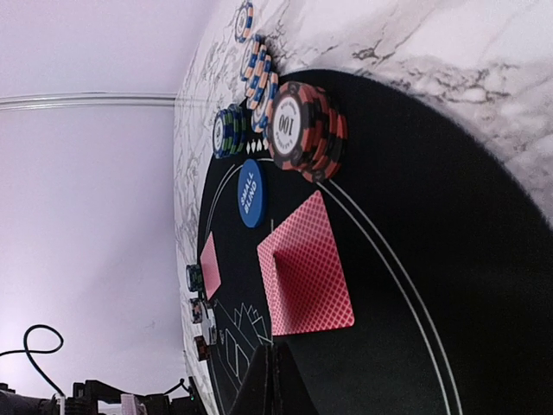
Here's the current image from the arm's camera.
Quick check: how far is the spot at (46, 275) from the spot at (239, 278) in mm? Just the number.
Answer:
710
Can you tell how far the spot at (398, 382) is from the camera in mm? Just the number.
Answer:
89
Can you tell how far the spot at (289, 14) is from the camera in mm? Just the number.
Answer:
161
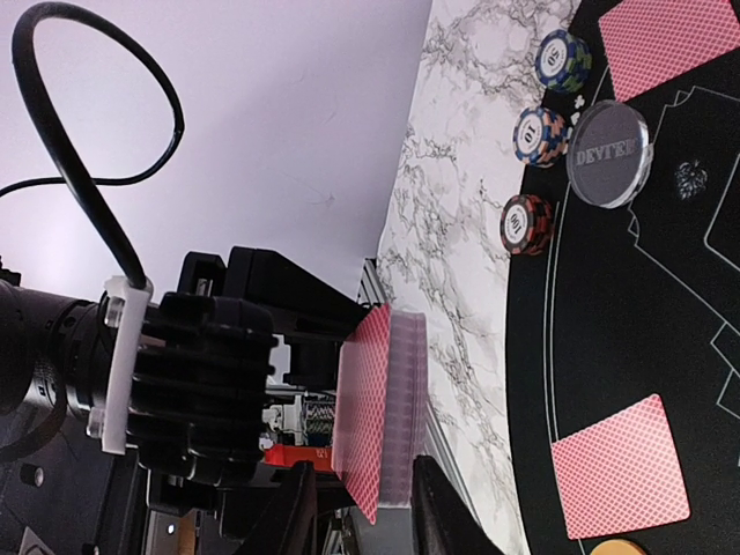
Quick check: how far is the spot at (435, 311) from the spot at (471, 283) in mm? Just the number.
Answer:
78
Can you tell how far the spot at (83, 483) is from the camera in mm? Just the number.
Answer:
3212
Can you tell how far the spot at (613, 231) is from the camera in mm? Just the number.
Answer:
185
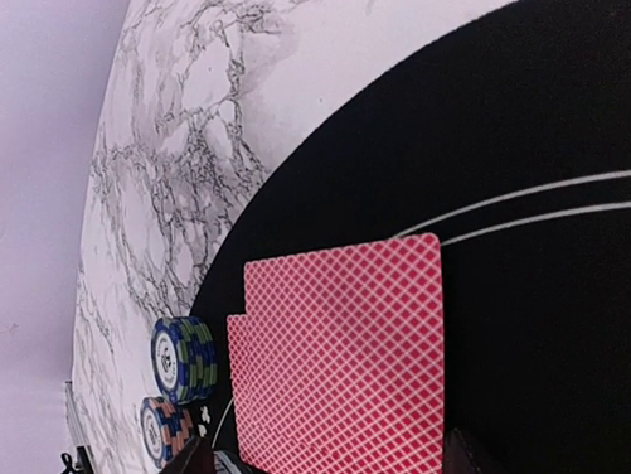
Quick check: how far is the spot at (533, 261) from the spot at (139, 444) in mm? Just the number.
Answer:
308
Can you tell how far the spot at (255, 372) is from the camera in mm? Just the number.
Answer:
159
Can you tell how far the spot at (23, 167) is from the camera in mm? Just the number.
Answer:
427
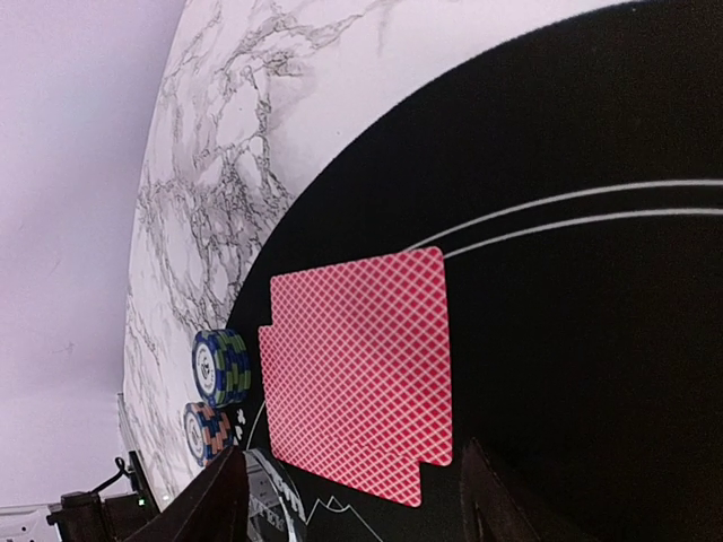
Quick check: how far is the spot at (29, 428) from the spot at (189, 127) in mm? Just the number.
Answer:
612
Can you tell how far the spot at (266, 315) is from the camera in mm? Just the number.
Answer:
173
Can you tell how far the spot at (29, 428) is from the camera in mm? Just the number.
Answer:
474
